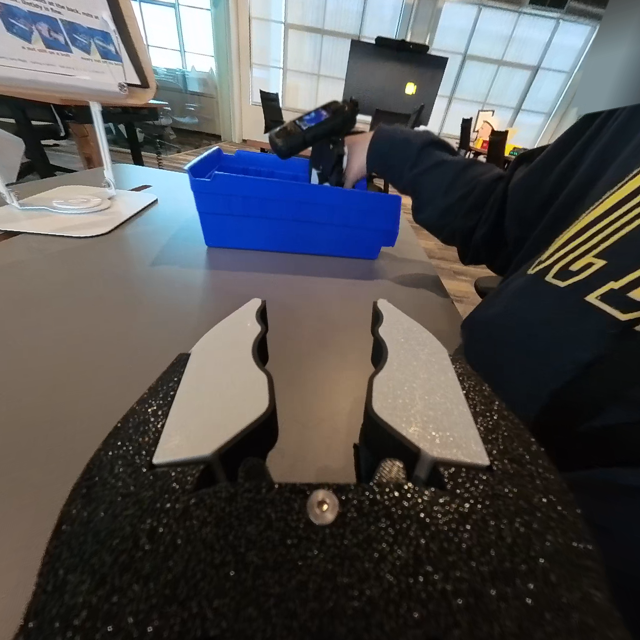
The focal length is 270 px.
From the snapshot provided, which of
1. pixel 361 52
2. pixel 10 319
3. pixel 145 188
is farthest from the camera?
pixel 361 52

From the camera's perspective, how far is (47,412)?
0.18 metres

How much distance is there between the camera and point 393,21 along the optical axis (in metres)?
4.76

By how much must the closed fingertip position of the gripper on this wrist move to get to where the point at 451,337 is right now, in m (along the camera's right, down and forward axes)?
(0.149, 0.029, 0.161)

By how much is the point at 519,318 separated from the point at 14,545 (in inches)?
12.62

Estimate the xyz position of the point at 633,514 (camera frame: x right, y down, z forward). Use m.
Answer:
(0.133, 0.083, 0.114)

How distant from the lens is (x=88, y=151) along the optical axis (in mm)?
2720

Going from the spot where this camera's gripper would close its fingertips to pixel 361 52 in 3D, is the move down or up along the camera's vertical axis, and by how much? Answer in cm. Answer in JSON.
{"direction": "up", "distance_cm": 423.5}

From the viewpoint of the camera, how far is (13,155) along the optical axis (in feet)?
5.96

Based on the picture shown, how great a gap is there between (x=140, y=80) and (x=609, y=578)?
2.338ft

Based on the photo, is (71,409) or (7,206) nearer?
(71,409)

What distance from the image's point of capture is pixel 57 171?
251.7cm

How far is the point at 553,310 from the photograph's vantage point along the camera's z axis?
0.590 ft

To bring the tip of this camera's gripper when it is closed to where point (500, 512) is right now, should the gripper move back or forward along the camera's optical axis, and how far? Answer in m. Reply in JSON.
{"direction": "back", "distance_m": 0.091}

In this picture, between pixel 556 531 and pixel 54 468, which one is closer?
pixel 556 531

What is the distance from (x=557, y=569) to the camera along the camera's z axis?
0.05m

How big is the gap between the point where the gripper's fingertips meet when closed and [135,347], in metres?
0.18

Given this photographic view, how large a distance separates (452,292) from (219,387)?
2.03 metres

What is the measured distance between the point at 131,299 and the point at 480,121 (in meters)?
5.27

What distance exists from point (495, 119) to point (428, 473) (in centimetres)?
545.3

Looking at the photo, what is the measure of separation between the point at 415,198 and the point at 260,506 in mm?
429

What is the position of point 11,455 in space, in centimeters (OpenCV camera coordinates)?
(-17.8, 7.9, 15.5)

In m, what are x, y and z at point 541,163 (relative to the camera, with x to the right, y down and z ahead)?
(0.244, -0.173, 0.296)

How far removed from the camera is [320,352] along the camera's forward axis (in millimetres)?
257

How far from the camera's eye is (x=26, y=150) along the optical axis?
1.80 m

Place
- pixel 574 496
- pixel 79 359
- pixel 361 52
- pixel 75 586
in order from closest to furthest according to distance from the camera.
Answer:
1. pixel 75 586
2. pixel 574 496
3. pixel 79 359
4. pixel 361 52
